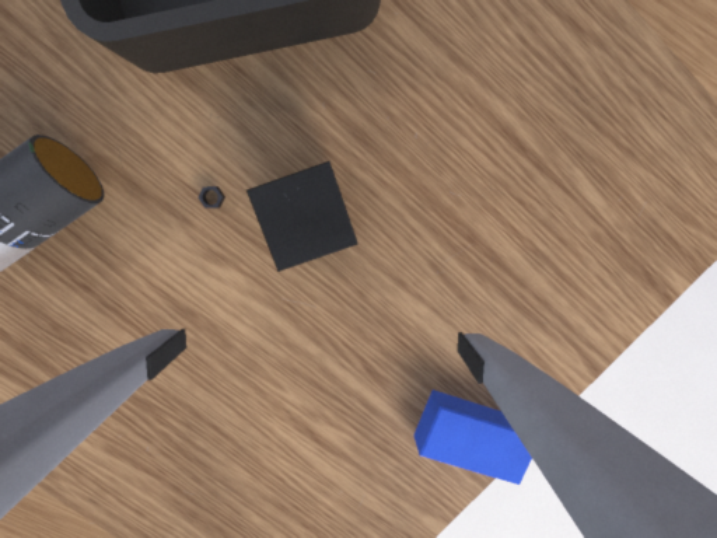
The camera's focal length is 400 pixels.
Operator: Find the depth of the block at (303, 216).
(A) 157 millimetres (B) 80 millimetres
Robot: A
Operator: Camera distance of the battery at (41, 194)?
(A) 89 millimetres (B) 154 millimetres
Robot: B
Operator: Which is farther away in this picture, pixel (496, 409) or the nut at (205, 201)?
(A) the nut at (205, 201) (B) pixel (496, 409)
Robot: B
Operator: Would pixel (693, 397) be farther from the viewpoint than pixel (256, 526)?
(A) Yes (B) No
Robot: A
